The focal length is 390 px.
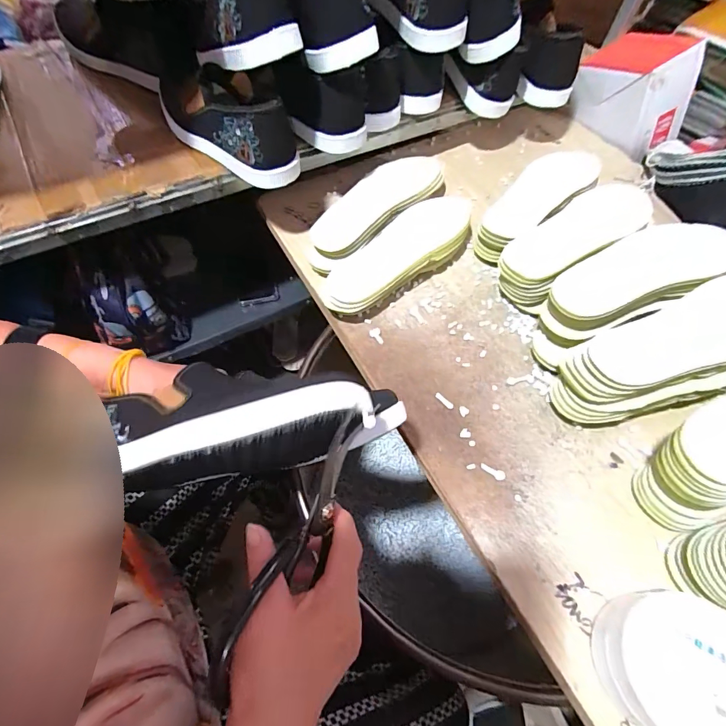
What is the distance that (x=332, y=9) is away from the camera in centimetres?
50.3

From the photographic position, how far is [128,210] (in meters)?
0.485

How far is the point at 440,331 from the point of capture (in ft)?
1.673

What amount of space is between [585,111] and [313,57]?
0.527 meters

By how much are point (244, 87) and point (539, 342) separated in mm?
500

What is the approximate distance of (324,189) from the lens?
657 millimetres

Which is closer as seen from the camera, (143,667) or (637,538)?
(143,667)

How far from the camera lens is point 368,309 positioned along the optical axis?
520 millimetres

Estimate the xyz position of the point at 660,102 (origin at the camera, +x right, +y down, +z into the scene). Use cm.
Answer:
(46.9, -40.8, 68.9)

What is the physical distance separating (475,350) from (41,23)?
0.957m

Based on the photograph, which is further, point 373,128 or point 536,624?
point 373,128

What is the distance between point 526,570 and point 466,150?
2.194 feet

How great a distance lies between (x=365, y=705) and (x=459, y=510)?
230mm

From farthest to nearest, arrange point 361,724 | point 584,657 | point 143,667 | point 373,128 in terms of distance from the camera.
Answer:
point 373,128 > point 361,724 > point 584,657 > point 143,667

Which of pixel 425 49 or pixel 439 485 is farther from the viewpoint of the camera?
pixel 425 49

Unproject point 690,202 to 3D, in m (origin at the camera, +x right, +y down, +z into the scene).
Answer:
(0.473, -0.227, 0.621)

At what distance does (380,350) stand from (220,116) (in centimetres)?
33.5

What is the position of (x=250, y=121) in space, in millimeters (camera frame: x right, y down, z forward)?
(-128, -269, 455)

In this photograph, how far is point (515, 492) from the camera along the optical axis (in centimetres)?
39.9

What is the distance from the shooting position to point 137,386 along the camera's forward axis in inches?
12.07

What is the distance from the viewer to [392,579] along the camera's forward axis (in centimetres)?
69.8

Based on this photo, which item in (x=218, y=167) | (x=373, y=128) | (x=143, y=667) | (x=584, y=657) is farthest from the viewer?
(x=373, y=128)

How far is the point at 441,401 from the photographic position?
17.85 inches
